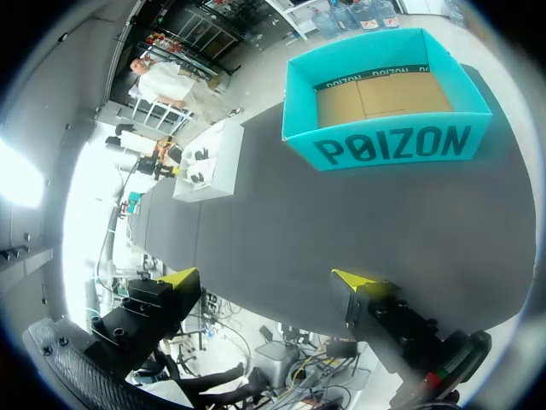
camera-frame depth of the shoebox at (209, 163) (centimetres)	71.4
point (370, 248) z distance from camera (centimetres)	31.7
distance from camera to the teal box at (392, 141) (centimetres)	24.1
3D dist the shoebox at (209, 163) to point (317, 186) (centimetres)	48.1
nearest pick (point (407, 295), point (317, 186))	point (407, 295)
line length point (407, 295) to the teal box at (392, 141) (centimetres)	29.2
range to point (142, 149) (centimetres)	374.4
